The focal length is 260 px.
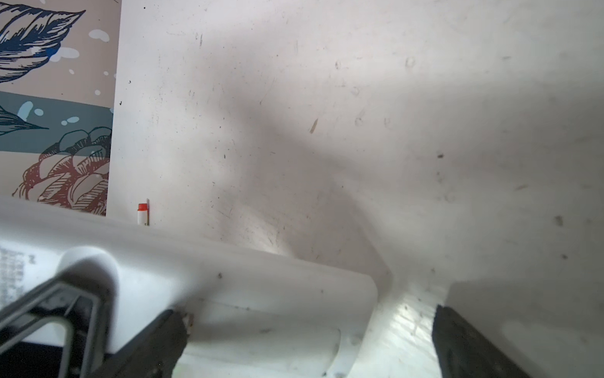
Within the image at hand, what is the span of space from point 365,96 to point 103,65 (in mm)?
536

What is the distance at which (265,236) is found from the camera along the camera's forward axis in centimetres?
17.4

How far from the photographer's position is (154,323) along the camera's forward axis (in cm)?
8.7

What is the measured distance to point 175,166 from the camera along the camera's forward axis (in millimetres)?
266

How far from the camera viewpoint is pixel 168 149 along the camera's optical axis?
0.914ft

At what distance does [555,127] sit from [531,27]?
0.106 feet

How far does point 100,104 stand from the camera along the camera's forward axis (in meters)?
0.470

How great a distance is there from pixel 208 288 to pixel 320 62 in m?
0.116

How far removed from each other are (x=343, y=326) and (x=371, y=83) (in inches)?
3.89

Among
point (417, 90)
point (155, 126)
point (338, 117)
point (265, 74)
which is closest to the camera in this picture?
point (417, 90)

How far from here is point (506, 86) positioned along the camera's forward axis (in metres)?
0.086

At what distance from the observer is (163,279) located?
0.304ft

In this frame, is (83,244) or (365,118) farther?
(365,118)

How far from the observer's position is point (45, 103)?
0.421 m

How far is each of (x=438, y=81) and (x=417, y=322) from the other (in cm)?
9.3

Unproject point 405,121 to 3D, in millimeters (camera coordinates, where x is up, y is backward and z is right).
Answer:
(27, -110, 45)

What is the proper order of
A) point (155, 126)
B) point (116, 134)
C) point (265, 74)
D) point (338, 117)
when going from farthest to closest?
1. point (116, 134)
2. point (155, 126)
3. point (265, 74)
4. point (338, 117)

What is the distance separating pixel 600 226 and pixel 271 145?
0.482 ft

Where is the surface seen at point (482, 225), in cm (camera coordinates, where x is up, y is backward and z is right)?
(-1.2, -9.3, 6.5)

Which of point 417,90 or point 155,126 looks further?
point 155,126

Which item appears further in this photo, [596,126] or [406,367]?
[406,367]

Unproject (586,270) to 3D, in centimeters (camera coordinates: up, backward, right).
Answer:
(-2.3, -7.6, 8.5)

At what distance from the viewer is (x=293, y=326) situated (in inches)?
3.97
